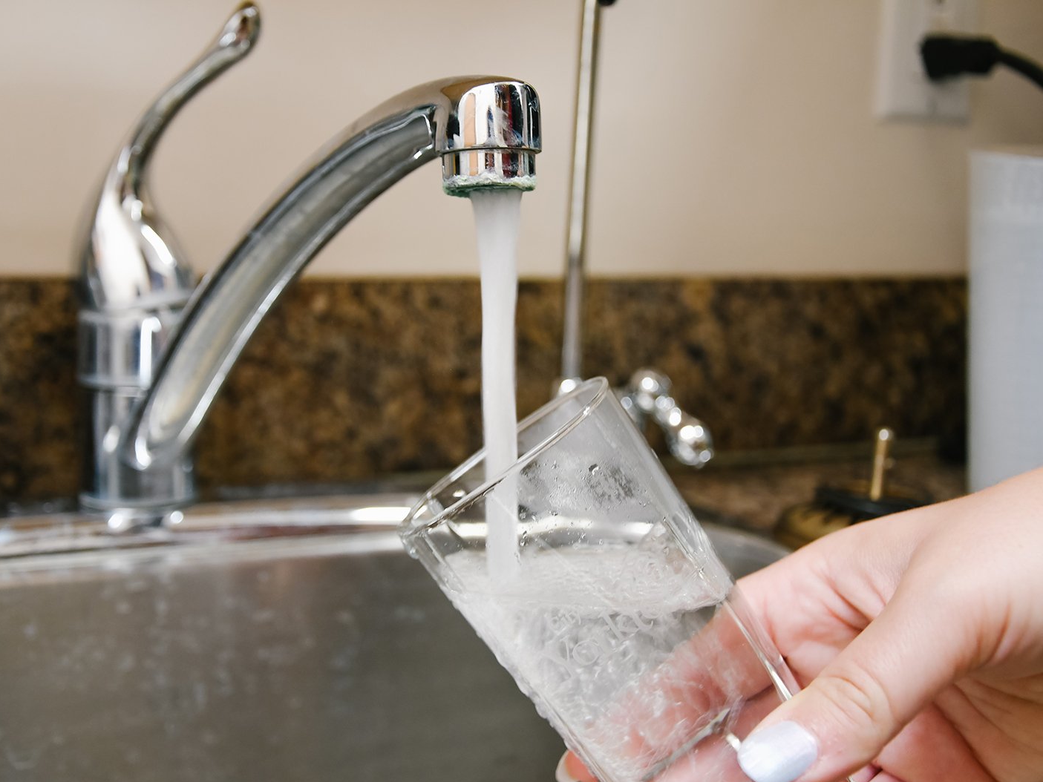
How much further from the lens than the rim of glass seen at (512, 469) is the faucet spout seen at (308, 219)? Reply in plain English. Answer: Relative to the rim of glass seen at (512, 469), the faucet spout seen at (308, 219) is further back by 0.109 m.
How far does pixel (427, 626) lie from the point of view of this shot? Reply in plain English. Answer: The distance from the camera to pixel (427, 626) is 0.673 m.
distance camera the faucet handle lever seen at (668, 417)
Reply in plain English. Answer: The estimated depth of the faucet handle lever seen at (668, 417) from the camera is 0.689 m.
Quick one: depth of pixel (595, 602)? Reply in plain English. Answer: Measured from the camera, pixel (595, 602) is 0.451 m away.
